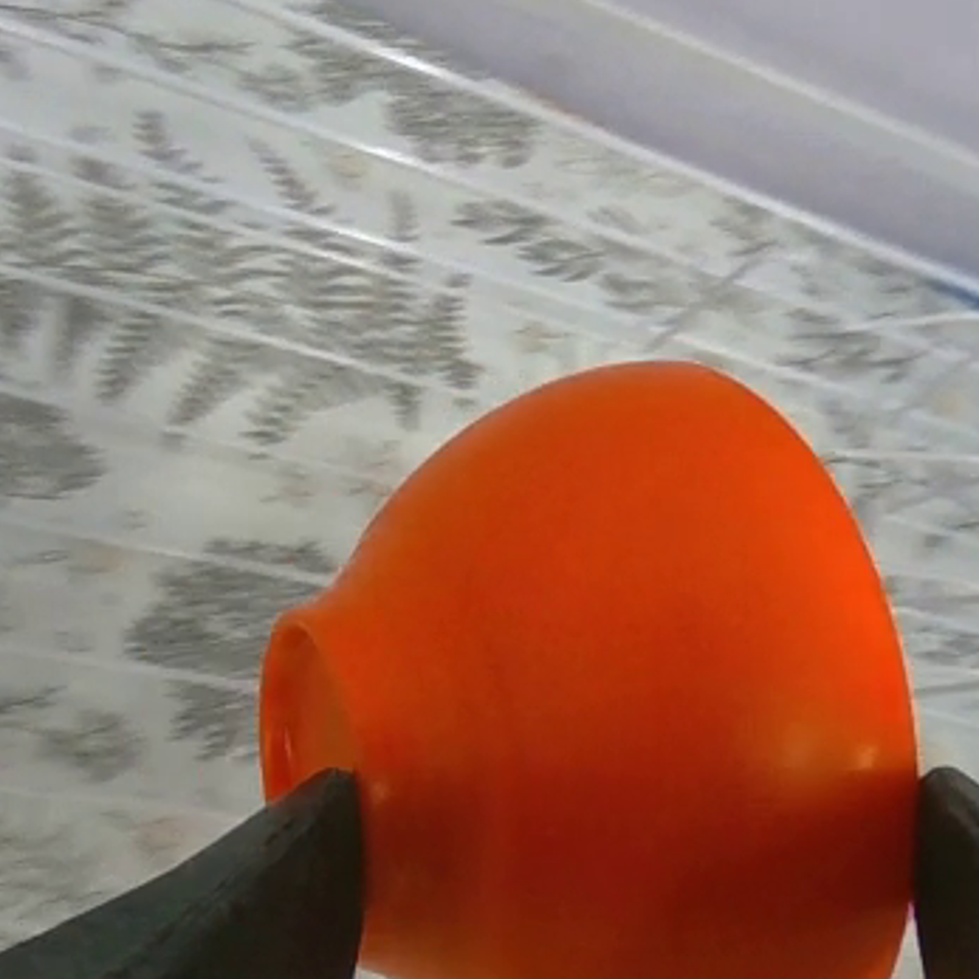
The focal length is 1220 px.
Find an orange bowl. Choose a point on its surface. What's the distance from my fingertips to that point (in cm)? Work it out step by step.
Where the fingertips would meet: at (636, 796), depth: about 14.9 cm
Orange bowl: at (607, 664), depth: about 12.9 cm
Ahead = object depth - fingertip depth = 12.9 - 14.9 = -2.0 cm
Right of the fingertips: about -0.3 cm
Down from the fingertips: about -1.6 cm
Distance = sqrt(ahead^2 + right^2 + down^2) = sqrt((-2.0)^2 + (-0.3)^2 + (-1.6)^2) = 2.6 cm
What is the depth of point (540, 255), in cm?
38.6
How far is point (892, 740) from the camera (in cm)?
13.4
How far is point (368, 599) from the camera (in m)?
0.143
